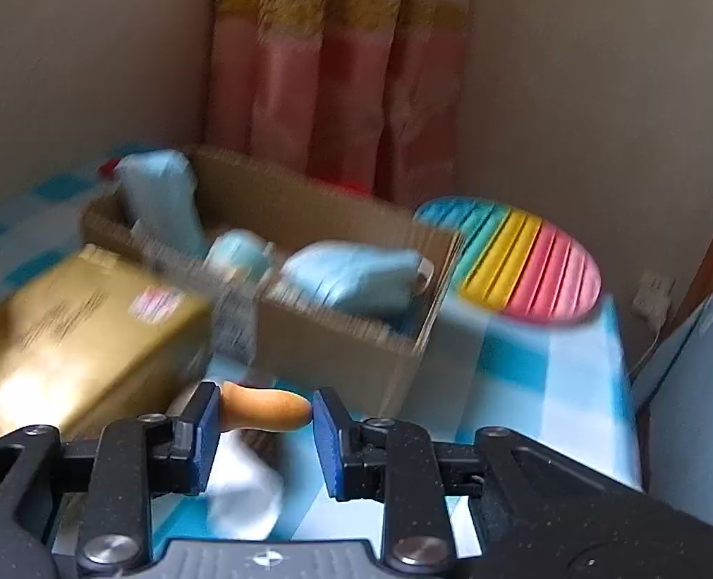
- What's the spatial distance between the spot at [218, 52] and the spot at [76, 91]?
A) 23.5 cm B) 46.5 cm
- A) 23.5 cm
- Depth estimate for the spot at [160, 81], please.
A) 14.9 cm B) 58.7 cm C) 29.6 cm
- B) 58.7 cm
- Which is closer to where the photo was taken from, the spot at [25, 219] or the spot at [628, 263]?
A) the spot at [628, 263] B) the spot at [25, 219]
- B) the spot at [25, 219]
